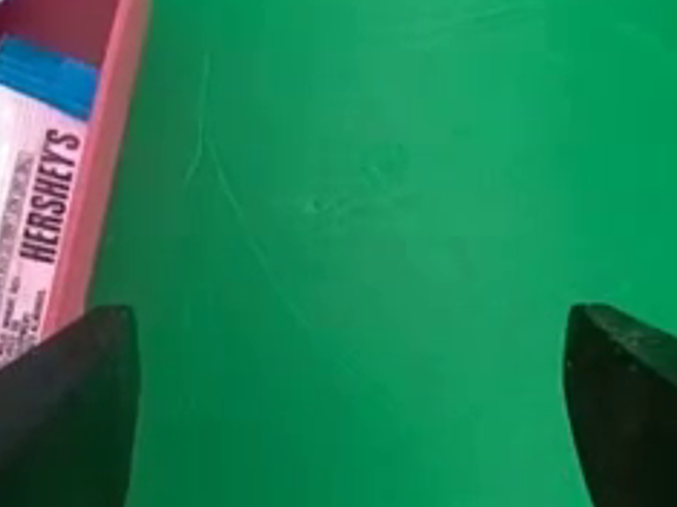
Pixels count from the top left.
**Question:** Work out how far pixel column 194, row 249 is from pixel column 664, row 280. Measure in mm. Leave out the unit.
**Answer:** 116

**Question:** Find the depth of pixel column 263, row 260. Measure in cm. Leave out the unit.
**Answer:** 22.7

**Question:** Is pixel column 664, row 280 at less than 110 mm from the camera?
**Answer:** no

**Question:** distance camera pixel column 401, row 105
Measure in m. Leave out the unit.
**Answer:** 0.237

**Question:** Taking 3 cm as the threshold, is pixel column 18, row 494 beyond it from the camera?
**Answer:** yes

